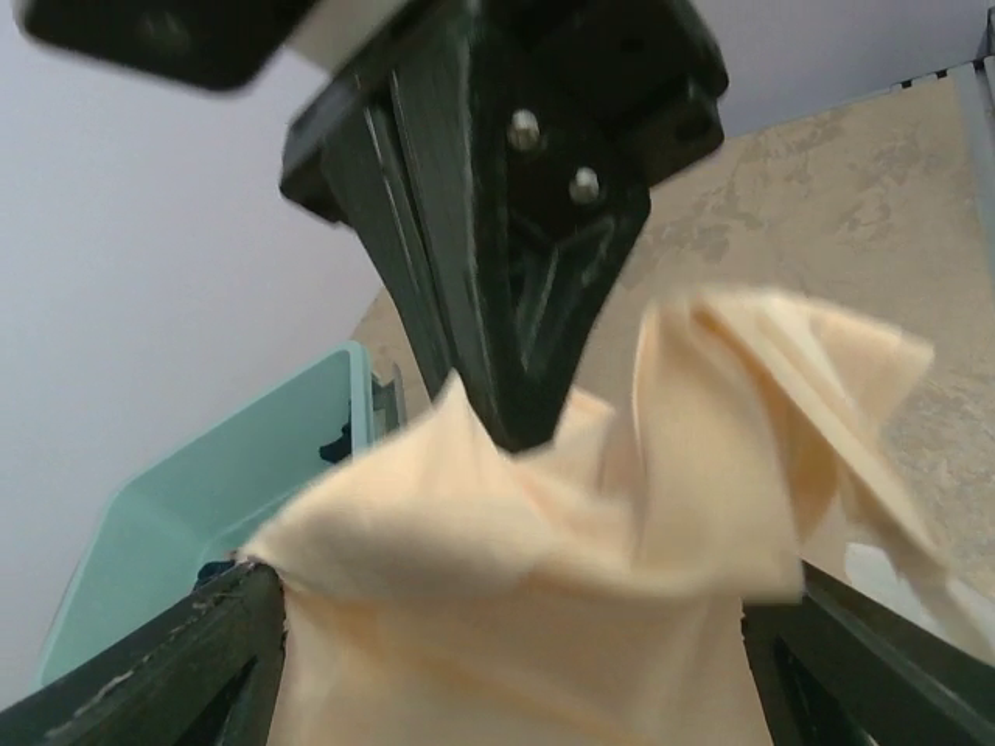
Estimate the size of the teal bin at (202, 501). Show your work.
Real size: about 30.4 cm
Edge pixels: (54, 621), (369, 368)
Size in pixels = sqrt((369 - 54)^2 + (621 - 368)^2) = 404 px
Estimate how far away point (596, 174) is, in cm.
13.6
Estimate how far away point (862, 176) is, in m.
0.558
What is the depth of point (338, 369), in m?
0.528
